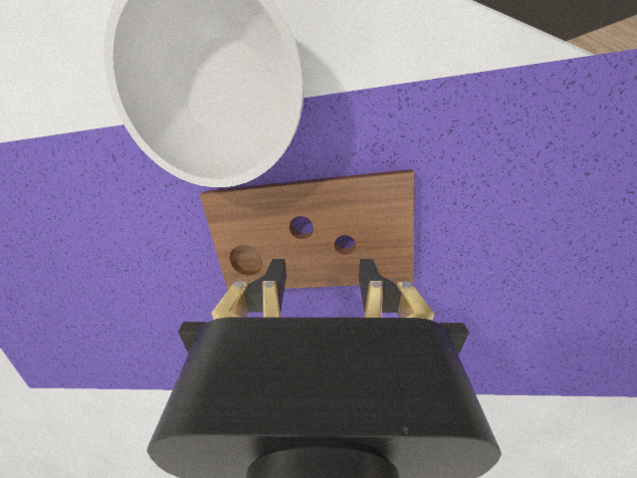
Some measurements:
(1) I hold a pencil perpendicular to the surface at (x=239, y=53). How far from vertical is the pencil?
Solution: around 0 deg
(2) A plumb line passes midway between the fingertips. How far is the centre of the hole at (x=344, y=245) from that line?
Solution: around 1.2 centimetres
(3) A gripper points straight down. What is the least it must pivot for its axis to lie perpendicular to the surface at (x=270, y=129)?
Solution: around 40 deg
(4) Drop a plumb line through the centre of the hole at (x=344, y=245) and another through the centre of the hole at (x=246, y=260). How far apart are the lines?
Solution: around 7.6 centimetres
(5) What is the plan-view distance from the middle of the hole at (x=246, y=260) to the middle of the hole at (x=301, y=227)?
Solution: around 5.2 centimetres
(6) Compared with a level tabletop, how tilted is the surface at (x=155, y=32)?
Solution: around 58 deg
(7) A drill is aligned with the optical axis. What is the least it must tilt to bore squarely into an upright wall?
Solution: around 66 deg
